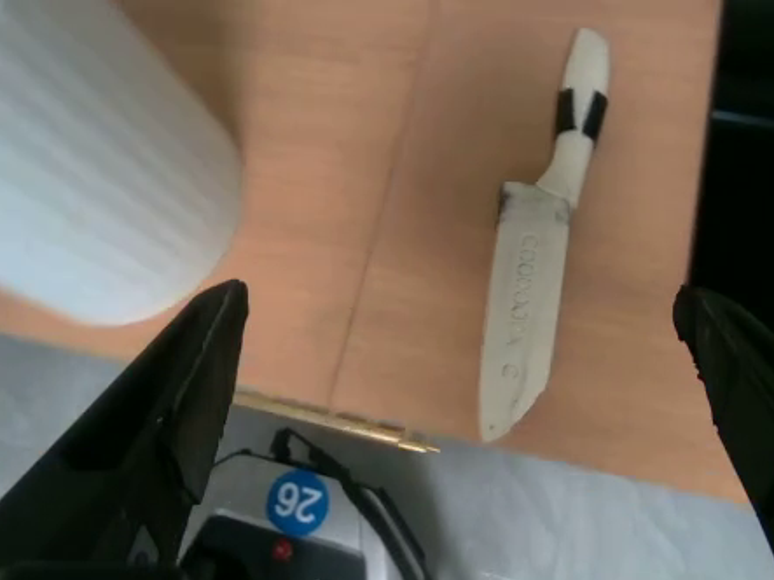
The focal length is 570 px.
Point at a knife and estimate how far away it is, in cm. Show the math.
Position in the image: (537, 207)
Opposite edges: (499, 227), (567, 241)
Size in the image = sqrt((567 - 499)**2 + (241 - 227)**2) = 69 px
Real size ~ 4.2 cm
Depth = focal length * real size / size in the image = 570 * 4.2 / 69 = 34.7 cm
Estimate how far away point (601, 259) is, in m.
0.34
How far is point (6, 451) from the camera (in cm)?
121.3
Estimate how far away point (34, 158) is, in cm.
23.1
